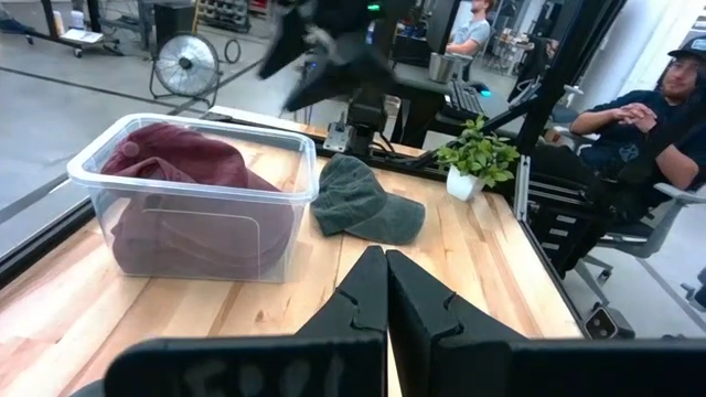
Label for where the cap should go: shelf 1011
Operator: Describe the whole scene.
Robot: A wooden tabletop holds a clear plastic bin with maroon fabric in it, a dark green cap and a small plant in a white pot. Dark gripper fingers reach in from the bottom, and another robot arm is blurred near the top. Behind the table is a workspace with a floor fan, a keyboard and people sitting down.
Operator: What is the distance between the camera and the surface at <448, 283>? Answer in a sentence.
Robot: Judging by eye, the surface at <448, 283> is 0.56m from the camera.
Operator: Calculate the distance from the surface at <536, 204> to the floor fan seen at <185, 64>. Answer in a sentence.
Robot: The distance separating the surface at <536, 204> and the floor fan seen at <185, 64> is roughly 2.65m.
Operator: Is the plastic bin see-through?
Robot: Yes, the plastic bin is see-through.
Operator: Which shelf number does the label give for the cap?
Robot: The label gives shelf 1011 for the cap.
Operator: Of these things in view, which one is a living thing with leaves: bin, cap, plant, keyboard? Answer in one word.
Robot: Plant
Operator: Tell me by how much the surface at <205, 24> is farther from the camera than the surface at <141, 35>. Answer in a sentence.
Robot: With the surface at <141, 35> set to zero depth, the surface at <205, 24> sits at 0.72m.
Operator: If I'm looking through this camera, how far away is the floor fan seen at <185, 64>? Answer in a sentence.
Robot: The floor fan seen at <185, 64> has a depth from the camera of 2.63m.
